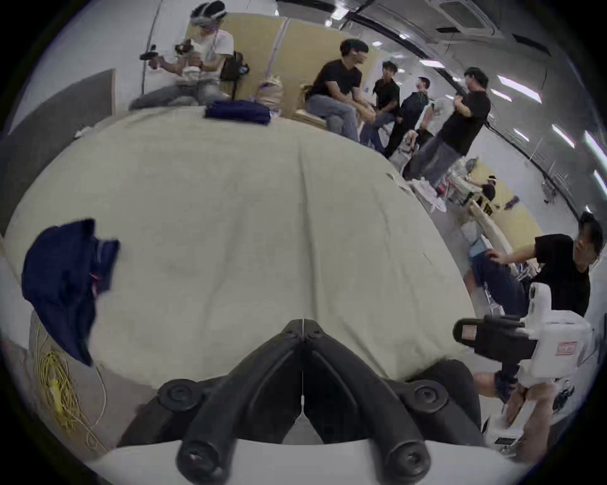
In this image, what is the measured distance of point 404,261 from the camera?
0.41 m

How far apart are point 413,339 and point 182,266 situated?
0.43 metres

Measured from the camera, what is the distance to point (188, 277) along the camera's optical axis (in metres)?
0.23

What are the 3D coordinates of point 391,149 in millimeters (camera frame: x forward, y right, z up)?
(2435, 1434, 1535)

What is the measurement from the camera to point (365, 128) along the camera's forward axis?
7.629 feet

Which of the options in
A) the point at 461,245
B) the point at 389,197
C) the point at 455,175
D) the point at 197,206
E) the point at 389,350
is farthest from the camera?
the point at 455,175

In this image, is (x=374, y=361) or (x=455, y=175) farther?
(x=455, y=175)

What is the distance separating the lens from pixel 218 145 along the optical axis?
1.536ft

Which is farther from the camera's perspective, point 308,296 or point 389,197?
point 389,197

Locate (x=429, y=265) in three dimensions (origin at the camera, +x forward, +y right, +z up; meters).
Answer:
(0.440, 0.366, -0.065)

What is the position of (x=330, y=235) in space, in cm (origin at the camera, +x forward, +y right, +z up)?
(37.3, 5.7, 1.8)

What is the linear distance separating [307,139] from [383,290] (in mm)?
693

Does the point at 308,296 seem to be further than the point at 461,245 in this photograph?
No

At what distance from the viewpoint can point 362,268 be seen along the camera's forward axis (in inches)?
13.58

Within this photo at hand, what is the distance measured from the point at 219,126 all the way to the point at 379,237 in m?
0.71

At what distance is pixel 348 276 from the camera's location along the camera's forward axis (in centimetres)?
32.3

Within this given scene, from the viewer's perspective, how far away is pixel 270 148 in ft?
1.78

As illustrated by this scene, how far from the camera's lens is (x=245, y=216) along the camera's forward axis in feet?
1.08

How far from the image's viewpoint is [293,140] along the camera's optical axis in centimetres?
64.3

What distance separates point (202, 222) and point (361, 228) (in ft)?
1.15

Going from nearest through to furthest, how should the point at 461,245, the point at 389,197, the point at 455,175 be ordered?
the point at 389,197 → the point at 461,245 → the point at 455,175

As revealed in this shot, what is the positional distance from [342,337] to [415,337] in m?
0.17

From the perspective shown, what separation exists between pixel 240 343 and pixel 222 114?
868 millimetres
